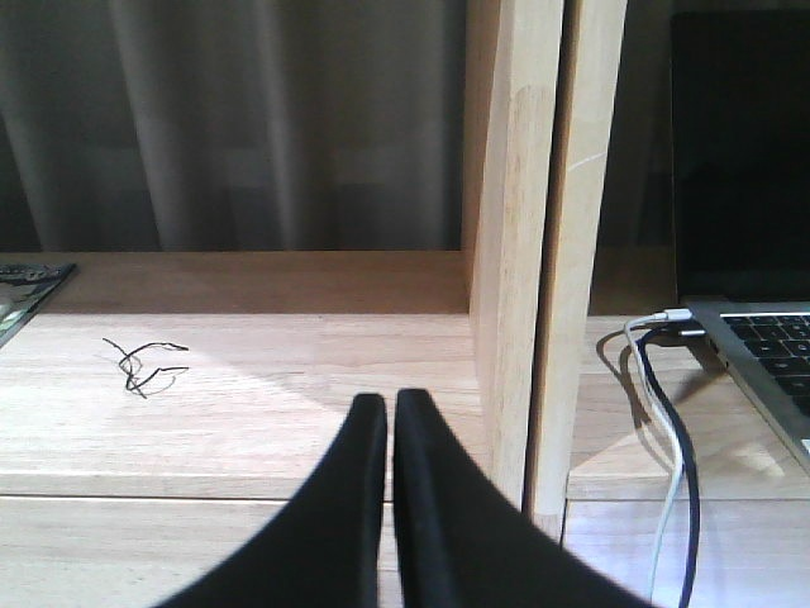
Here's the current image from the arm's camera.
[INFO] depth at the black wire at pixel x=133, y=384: 41.0 centimeters.
